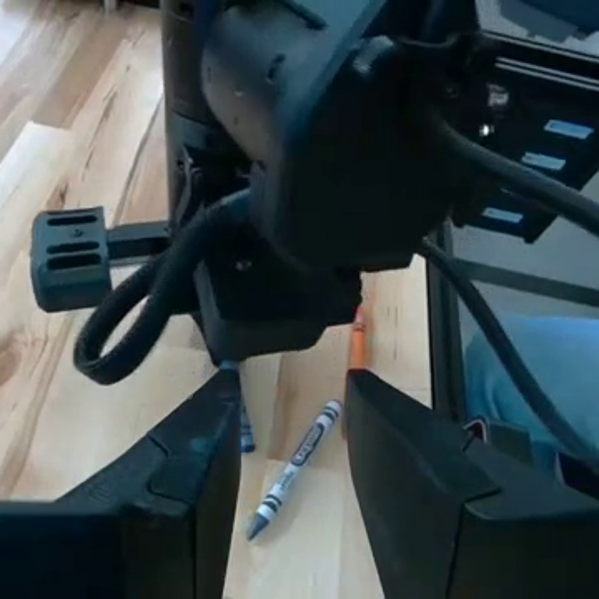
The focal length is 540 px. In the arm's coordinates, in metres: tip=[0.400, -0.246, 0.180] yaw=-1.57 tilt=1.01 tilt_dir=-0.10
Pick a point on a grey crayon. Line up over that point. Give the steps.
Grey crayon: pixel (273, 499)
Where the gripper would land: (210, 580)
Gap right in the picture ≈ 0.029 m
Gap up in the picture ≈ 0.037 m
Picture right, in the arm's axes = (cos(yaw), sin(yaw)) = (cos(-1.57), sin(-1.57)) = (0.001, -1.000)
Picture up, in the arm's axes = (-sin(yaw), cos(yaw)) = (1.000, 0.001)
Move = gap right * picture right + gap up * picture up = 0.029 * (0.001, -1.000) + 0.037 * (1.000, 0.001) = (0.037, -0.029) m
Target = tip + move = (0.400, -0.246) + (0.037, -0.029) = (0.437, -0.275) m
Length of the move = sqrt(0.037^2 + (-0.029)^2) = 0.047 m
Lined up before the move (within 0.02 m)? 0.047 >= 0.02, so no
